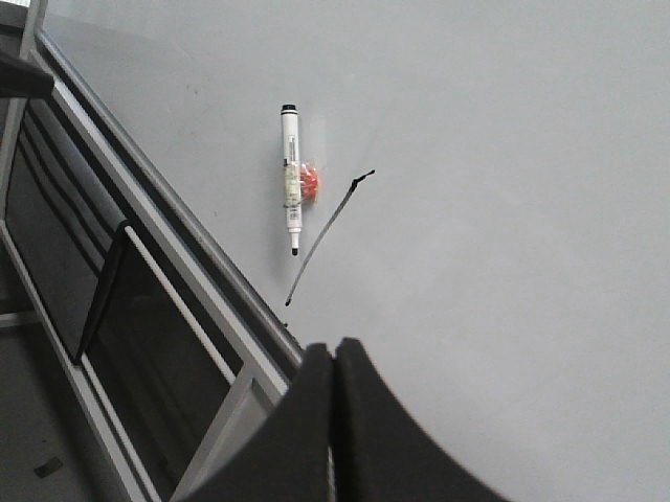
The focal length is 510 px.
pixel (60, 261) camera depth (inches): 33.4
pixel (443, 225) vs pixel (616, 164) nearer camera: pixel (616, 164)
pixel (27, 77) depth (from camera) (inches): 18.5
pixel (299, 108) vs pixel (523, 259) farther: pixel (299, 108)
d(pixel (60, 261), pixel (443, 225)) (inches): 27.9
